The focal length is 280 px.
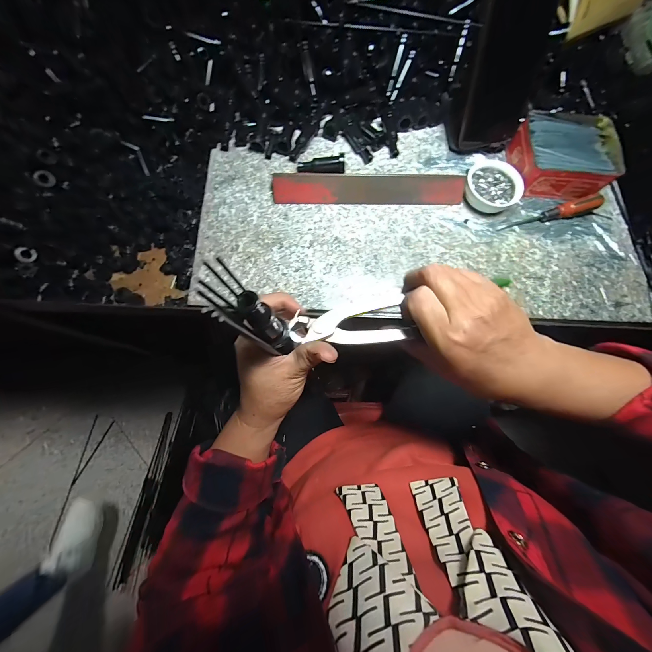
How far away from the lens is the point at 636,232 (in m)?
0.389

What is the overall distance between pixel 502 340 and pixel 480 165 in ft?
1.044

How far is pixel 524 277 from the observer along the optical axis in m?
0.372

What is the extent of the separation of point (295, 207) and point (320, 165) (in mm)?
68

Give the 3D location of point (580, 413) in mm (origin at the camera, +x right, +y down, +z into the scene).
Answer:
(191, 66, 208)

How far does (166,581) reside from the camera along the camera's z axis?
241 mm

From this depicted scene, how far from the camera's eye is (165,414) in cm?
103.9

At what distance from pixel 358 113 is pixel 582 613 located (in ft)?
1.753

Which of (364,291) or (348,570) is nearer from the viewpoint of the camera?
(348,570)

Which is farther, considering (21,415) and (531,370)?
(21,415)

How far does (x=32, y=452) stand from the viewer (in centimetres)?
102.6

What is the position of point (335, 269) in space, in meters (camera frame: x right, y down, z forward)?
(0.012, -0.073, 0.360)

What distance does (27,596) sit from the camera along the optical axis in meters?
0.763

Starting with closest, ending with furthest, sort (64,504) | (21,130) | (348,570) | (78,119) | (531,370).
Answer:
(348,570) < (531,370) < (21,130) < (78,119) < (64,504)

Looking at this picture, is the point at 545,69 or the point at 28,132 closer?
the point at 28,132

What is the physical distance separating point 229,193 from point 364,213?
18.8cm

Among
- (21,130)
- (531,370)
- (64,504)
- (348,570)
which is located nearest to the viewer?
(348,570)

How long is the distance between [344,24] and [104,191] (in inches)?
15.38

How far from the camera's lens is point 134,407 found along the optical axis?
3.388 feet

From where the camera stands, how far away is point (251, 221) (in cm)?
37.3

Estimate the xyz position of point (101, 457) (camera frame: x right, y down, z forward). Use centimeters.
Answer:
(-83.4, 49.1, 103.2)

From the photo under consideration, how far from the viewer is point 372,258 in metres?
0.367

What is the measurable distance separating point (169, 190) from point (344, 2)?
0.356 m
